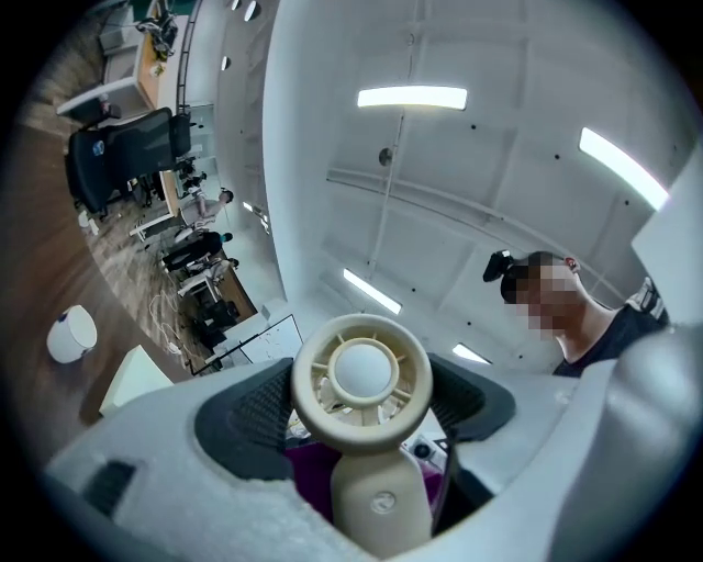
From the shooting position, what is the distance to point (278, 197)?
2.488 metres

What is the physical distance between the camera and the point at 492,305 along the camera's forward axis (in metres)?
2.035

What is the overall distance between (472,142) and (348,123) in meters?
2.121

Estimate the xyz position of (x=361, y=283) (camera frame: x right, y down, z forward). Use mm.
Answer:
(74, 112, 2749)

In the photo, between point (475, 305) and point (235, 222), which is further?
point (235, 222)

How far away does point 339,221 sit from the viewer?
3414mm

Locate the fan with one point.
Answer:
(363, 380)

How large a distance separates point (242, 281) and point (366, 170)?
4187 millimetres

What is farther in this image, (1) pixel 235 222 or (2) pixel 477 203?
(1) pixel 235 222

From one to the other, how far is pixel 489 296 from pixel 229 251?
6789 millimetres

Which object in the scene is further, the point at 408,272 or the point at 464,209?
the point at 408,272

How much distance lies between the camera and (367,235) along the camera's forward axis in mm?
3075

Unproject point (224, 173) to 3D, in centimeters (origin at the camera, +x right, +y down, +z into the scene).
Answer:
(-447.7, -348.4, 415.9)

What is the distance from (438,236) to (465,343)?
191.0cm

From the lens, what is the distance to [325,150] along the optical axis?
8.565ft

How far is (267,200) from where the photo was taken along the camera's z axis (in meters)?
2.371

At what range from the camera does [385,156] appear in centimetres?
158.0

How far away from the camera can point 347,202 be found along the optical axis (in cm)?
307.2
